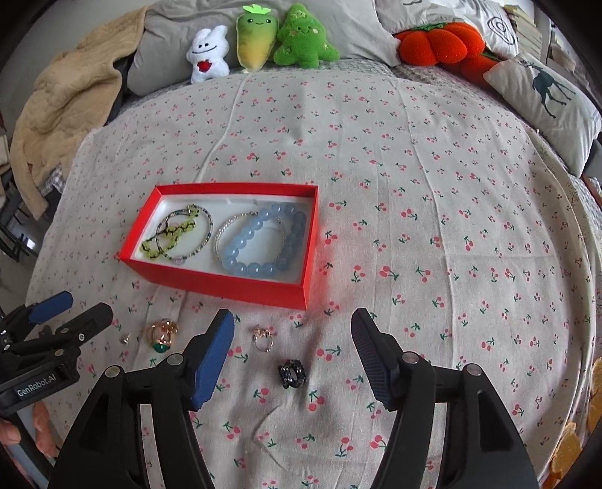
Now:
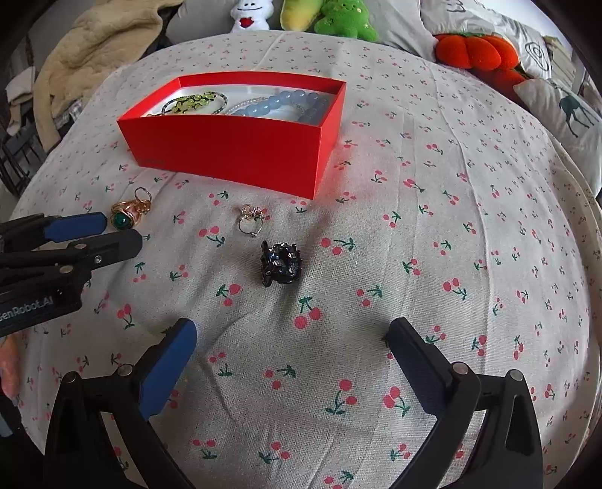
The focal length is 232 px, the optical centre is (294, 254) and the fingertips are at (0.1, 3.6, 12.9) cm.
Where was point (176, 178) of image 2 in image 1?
[189, 299]
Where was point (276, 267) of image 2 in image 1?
[289, 380]
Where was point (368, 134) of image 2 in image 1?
[345, 218]
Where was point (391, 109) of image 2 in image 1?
[365, 175]
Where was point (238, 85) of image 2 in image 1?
[217, 196]
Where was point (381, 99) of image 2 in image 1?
[354, 161]
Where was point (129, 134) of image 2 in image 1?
[134, 267]
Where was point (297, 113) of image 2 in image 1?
[279, 232]
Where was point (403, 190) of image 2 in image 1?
[379, 283]
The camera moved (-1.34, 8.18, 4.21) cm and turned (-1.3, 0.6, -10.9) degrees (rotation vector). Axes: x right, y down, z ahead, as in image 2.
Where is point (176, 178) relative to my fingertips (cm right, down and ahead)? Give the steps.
In image 1: (189, 299)
Lens distortion: too large to triangulate
Depth ≈ 16.6 cm
Right of the camera ≈ -9.8 cm
Down from the camera ≈ -6.3 cm
From the fingertips = (right, down, depth) - fingertips = (-9.8, -6.3, 16.6) - (0.1, 3.6, 12.9) = (-9.9, -9.9, 3.7) cm
Between the fingers? no
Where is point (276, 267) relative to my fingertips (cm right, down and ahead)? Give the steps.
In image 1: (289, 380)
Lens distortion: too large to triangulate
Depth ≈ 11.4 cm
Right of the camera = (x - centre x) * depth / focal length = (276 - 294) * 11.4 / 232 = -0.9 cm
Down from the camera = (y - centre y) * depth / focal length = (267 - 254) * 11.4 / 232 = 0.6 cm
From the fingertips = (right, down, depth) - fingertips = (-0.9, 0.6, 11.4) - (0.1, 3.6, 12.9) = (-1.0, -3.0, -1.5) cm
Between the fingers? no
